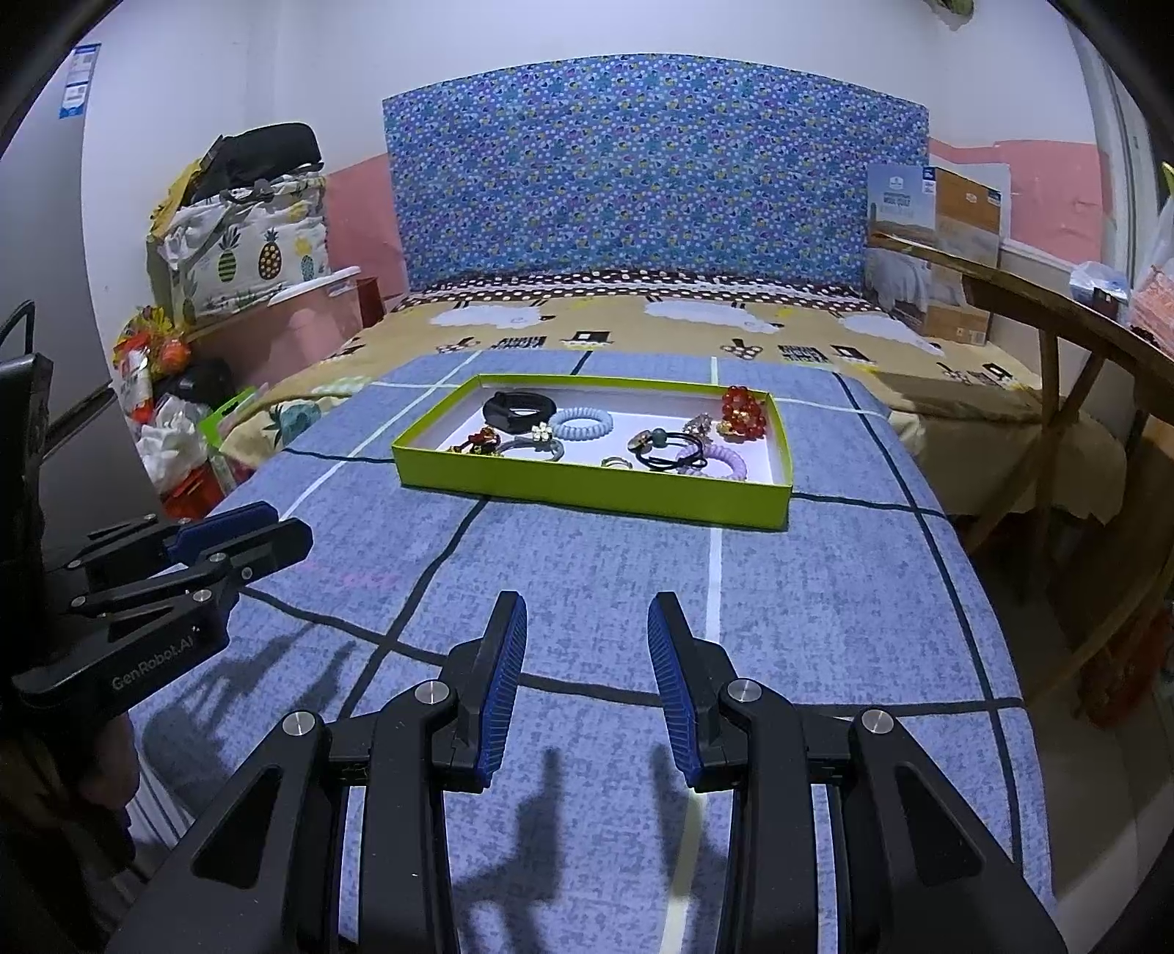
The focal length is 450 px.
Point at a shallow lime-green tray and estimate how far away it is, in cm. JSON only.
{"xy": [515, 478], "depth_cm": 29.4}
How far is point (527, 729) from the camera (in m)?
0.169
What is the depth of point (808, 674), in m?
0.180
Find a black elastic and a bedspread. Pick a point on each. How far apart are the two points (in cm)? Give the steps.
Black elastic: pixel (503, 409), depth ≈ 38.6 cm
Bedspread: pixel (588, 846), depth ≈ 12.5 cm
Gap in the image plane ≈ 21.2 cm
Depth gap = 38.6 − 12.5 = 26.1 cm
Distance = √(gap in the image plane² + depth gap²) = √(21.2² + 26.1²) = 33.6 cm
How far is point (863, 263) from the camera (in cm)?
121.8
